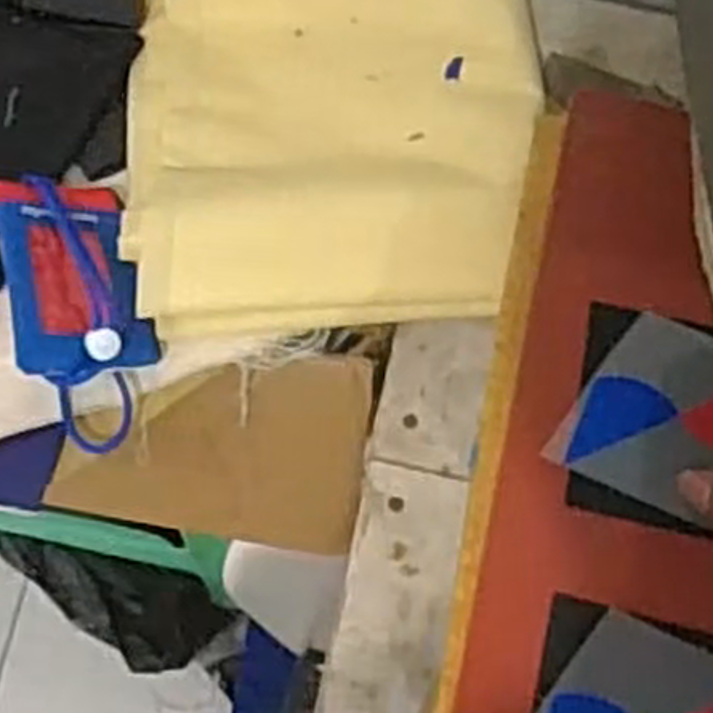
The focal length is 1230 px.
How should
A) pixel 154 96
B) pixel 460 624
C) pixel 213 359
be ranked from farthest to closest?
pixel 154 96 > pixel 213 359 > pixel 460 624

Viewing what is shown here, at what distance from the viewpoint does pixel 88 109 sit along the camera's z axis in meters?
0.751

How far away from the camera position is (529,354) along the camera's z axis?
0.561 meters

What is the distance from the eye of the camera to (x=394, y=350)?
0.709 m

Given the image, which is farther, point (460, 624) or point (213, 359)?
point (213, 359)

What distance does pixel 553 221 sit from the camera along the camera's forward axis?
0.588m

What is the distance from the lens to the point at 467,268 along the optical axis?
672 mm

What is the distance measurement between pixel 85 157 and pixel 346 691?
345 millimetres

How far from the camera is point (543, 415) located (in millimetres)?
548

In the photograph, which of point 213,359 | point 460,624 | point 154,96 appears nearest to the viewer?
point 460,624

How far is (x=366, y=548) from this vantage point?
0.668m

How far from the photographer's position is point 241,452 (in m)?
0.729

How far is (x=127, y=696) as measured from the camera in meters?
1.205

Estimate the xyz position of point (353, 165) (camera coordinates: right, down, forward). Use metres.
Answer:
(-0.002, -0.108, 0.694)

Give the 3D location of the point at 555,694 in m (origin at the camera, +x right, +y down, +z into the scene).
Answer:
(0.079, 0.134, 0.502)

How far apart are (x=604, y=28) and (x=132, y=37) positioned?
30.4 cm

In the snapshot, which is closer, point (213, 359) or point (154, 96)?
point (213, 359)

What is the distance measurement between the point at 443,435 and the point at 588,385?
0.511 ft

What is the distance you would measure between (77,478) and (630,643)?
327mm

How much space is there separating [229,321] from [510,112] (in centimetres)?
19.8

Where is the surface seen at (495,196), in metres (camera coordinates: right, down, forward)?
(0.076, -0.088, 0.673)

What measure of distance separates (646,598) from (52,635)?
2.730 ft

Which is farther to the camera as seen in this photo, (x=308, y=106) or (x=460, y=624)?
(x=308, y=106)
